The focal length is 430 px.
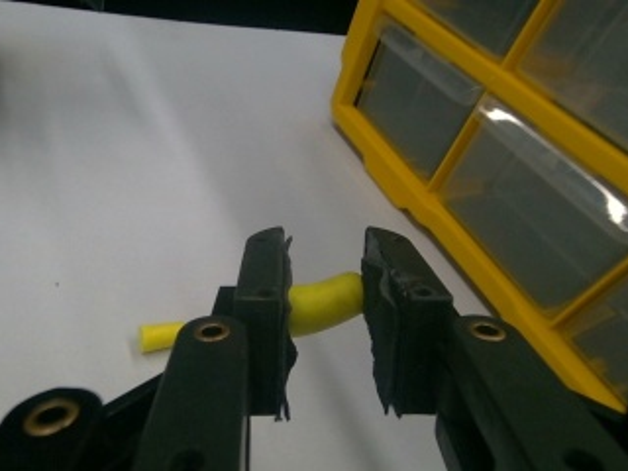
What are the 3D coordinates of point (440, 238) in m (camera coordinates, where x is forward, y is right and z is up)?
(0.306, 0.089, -0.002)

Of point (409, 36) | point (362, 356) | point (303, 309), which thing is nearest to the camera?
point (303, 309)

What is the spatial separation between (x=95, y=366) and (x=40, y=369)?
0.072ft

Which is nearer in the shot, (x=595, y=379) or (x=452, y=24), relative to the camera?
(x=595, y=379)

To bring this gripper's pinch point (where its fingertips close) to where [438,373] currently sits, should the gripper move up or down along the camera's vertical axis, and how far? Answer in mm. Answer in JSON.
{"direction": "down", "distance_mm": 19}

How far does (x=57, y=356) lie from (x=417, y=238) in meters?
0.238

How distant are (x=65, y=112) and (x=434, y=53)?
0.266 m

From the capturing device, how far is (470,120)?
0.278 metres

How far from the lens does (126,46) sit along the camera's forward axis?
39.8 centimetres

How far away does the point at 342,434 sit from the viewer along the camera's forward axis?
19.8 cm

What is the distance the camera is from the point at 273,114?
388mm

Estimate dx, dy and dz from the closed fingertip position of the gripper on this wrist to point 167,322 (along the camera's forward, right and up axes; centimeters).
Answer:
(9.8, -7.6, -3.8)

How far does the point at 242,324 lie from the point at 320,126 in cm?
34.6

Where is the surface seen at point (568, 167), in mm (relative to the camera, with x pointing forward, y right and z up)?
(229, 132, 35)

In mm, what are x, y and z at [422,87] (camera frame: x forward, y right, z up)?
(310, 78, 106)

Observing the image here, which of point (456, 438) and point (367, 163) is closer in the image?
point (456, 438)

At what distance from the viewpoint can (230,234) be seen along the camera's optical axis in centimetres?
26.7

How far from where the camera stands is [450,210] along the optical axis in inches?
12.12

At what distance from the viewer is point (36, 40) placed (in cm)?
35.6

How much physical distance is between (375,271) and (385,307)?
11 mm

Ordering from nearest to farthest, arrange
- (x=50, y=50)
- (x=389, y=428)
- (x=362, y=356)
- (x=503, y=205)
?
(x=389, y=428) < (x=362, y=356) < (x=503, y=205) < (x=50, y=50)

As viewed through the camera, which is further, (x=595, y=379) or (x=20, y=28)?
(x=20, y=28)

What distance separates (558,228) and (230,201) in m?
0.198

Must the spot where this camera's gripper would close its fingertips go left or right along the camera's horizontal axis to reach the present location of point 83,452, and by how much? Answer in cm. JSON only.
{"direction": "left", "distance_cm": 3.0}

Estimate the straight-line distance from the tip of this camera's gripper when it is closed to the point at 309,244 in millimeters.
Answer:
168

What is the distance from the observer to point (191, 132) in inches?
13.05

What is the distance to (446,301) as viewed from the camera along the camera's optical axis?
77mm
